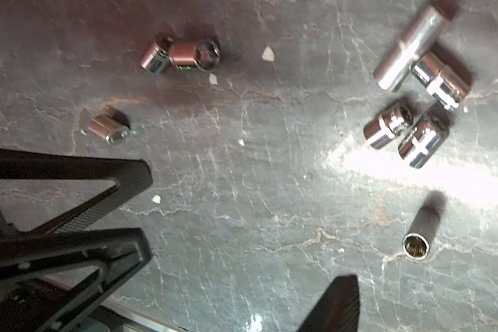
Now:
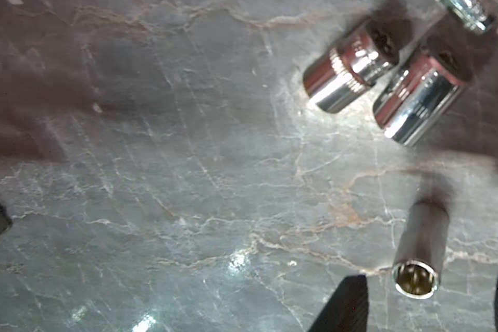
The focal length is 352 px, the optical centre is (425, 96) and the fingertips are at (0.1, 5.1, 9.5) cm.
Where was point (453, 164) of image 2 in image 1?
[442, 184]
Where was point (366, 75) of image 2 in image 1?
[396, 129]
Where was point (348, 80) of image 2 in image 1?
[387, 132]
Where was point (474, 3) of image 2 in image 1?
[449, 96]
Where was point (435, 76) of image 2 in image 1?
[431, 132]
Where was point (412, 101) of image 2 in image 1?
[419, 145]
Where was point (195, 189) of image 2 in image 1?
[288, 196]
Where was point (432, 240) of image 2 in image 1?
[429, 234]
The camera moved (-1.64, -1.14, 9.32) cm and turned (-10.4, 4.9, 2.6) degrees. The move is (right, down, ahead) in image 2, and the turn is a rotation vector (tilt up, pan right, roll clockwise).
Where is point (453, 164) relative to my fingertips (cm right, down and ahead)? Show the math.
In image 1: (442, 184)
Lens distortion: small, but non-square pixels can throw off triangulation
Depth by eye ≈ 11.9 cm
Right of the camera ≈ 1.0 cm
Down from the camera ≈ 2.1 cm
Offset = (right, down, depth) - fingertips = (1.0, 2.1, 11.9) - (0.1, 5.1, 9.5) = (0.9, -3.0, 2.4) cm
Between the fingers? no
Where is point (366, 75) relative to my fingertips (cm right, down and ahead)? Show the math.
In image 1: (396, 129)
Lens distortion: small
Without the rotation = (396, 129) rotated by (10.4, -4.9, -2.6) degrees = (365, 67)
Shift in y = 67 - 75 = -8 px, too small to triangulate
Depth by eye ≈ 9.7 cm
Right of the camera = (x - centre x) · depth / focal length = (366 - 425) · 9.7 / 352 = -1.6 cm
Down from the camera = (y - centre y) · depth / focal length = (75 - 96) · 9.7 / 352 = -0.6 cm
Offset = (right, down, depth) - fingertips = (-1.6, -0.6, 9.7) - (0.1, 5.1, 9.5) = (-1.7, -5.7, 0.2) cm
Between the fingers? no
